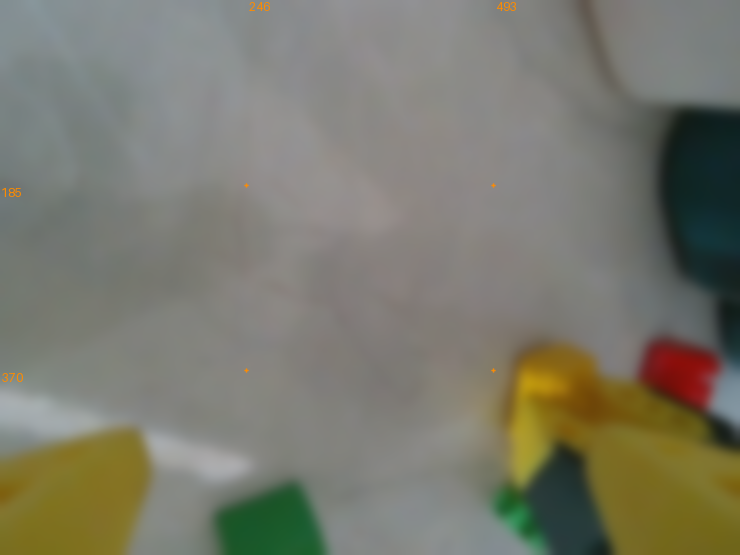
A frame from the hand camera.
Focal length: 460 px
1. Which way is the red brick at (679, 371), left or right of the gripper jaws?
right
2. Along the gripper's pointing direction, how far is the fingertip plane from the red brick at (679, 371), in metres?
0.165
